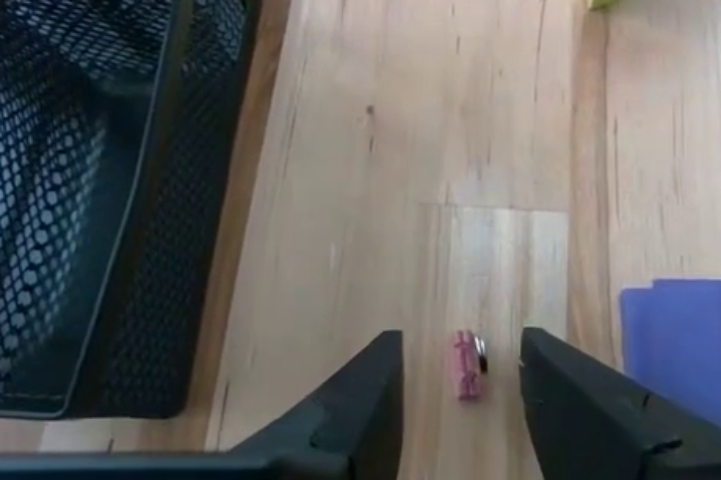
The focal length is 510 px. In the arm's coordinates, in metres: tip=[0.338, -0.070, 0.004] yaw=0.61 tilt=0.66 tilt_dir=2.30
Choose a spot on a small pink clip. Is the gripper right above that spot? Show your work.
Small pink clip: at (466, 366)
Going straight down, the gripper lands at: (471, 364)
Offset right in the picture ≈ -0.001 m
Offset up in the picture ≈ -0.001 m
Picture right, in the arm's axes = (cos(yaw), sin(yaw)) = (cos(0.61), sin(0.61)) = (0.820, 0.573)
Picture up, in the arm's axes = (-sin(yaw), cos(yaw)) = (-0.573, 0.820)
Move = offset right * picture right + offset up * picture up = -0.001 * (0.820, 0.573) + (-0.001) * (-0.573, 0.820) = (0.000, -0.001) m
New position = tip + move = (0.338, -0.070) + (0.000, -0.001) = (0.338, -0.071) m
Distance to move = sqrt(0.000^2 + (-0.001)^2) = 0.001 m
Lined up (within 0.02 m)? 0.001 < 0.02, so yes
